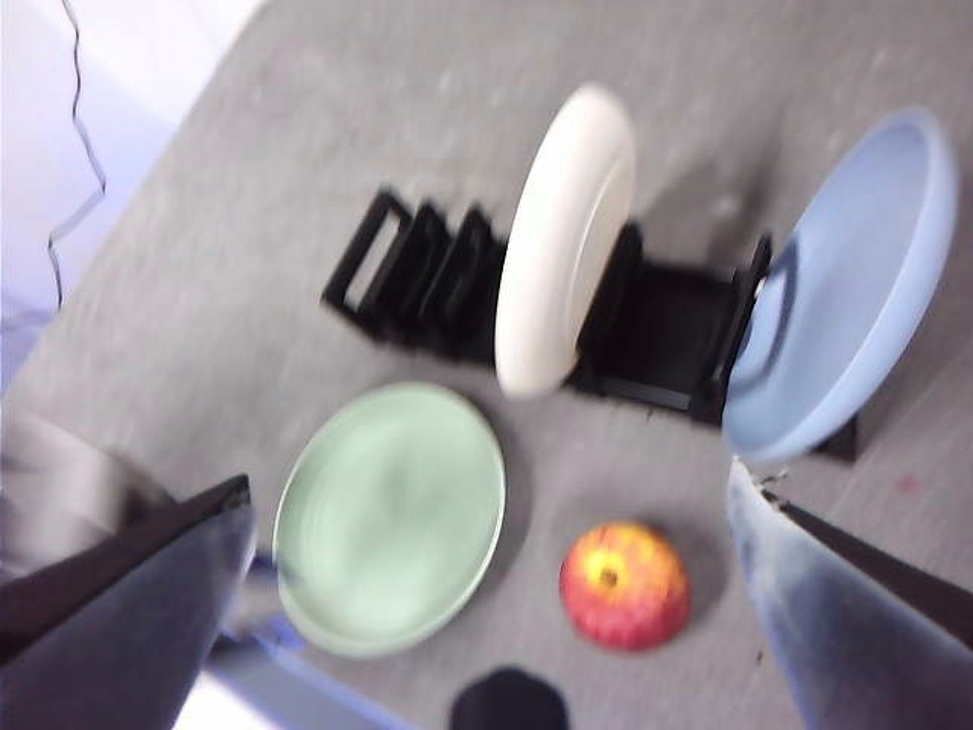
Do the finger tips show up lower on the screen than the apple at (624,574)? No.
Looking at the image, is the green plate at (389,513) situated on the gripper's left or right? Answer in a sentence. In this image, the green plate at (389,513) sits on the gripper's left.
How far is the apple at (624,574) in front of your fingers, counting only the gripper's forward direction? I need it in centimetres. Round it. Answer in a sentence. Counting only the direction the gripper points, the apple at (624,574) is ahead of the jaw tips by 20 centimetres.
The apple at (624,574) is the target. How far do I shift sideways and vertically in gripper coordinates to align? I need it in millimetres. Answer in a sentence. Aligning the claw with the apple at (624,574) in the gripper's frame takes 71 millimetres right and 177 millimetres down.
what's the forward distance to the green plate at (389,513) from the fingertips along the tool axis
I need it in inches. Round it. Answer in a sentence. The approach-axis offset between the TCP and the green plate at (389,513) is 13 inches.
